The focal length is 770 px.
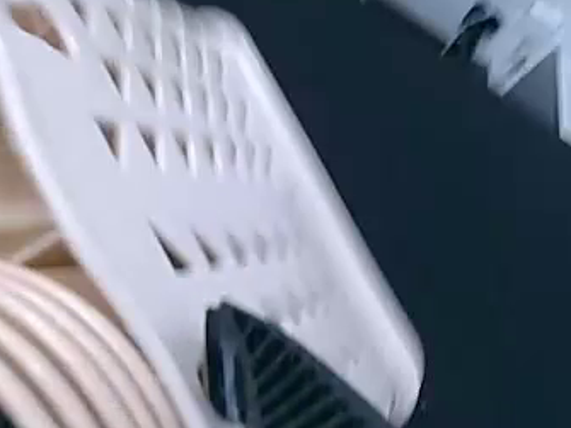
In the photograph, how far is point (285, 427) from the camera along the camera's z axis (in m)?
0.103

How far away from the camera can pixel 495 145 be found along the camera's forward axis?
44.4 cm

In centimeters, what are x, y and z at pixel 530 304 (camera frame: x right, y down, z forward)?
(11.7, 4.3, 38.3)

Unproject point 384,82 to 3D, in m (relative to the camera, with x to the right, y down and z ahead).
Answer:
(0.054, -0.072, 0.430)

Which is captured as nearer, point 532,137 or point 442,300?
point 442,300

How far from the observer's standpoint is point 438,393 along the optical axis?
12.81 inches

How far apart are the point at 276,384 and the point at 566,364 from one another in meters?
0.293

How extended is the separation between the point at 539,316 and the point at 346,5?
205 millimetres

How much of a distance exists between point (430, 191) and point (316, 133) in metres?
0.066

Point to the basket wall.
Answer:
(125,89)

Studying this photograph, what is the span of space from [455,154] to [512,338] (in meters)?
0.107

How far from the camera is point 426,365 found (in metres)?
0.331

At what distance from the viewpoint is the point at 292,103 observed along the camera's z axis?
1.264ft

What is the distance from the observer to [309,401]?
107 millimetres

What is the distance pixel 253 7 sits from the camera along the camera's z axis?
1.355 feet

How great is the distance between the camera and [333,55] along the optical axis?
0.423m
